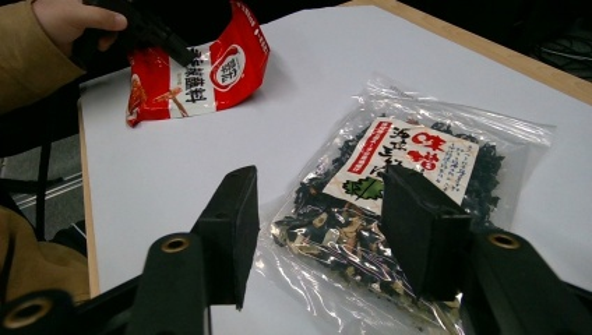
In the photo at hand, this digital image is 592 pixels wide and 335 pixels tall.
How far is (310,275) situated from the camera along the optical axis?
0.220 m

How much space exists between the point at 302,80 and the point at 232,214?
364 mm

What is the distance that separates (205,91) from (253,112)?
0.268 feet

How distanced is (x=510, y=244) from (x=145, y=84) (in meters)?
0.438

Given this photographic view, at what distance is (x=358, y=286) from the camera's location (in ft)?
0.683

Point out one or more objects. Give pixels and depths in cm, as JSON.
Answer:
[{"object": "seaweed bag", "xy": [360, 229], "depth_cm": 22.5}]

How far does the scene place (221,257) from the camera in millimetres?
71

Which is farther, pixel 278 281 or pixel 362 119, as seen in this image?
pixel 362 119

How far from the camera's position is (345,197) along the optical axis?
9.60 inches

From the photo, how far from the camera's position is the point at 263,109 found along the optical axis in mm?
376

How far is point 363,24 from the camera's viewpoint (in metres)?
0.502

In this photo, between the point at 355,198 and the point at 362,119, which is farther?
the point at 362,119

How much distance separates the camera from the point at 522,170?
0.864ft

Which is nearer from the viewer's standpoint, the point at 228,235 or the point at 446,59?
the point at 228,235

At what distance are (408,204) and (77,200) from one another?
140.7 cm

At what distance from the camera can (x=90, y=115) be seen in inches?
15.98

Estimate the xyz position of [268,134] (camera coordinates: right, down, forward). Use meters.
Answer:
(-0.030, -0.037, 0.344)

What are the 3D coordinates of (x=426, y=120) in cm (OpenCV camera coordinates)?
(13.5, -4.8, 31.1)
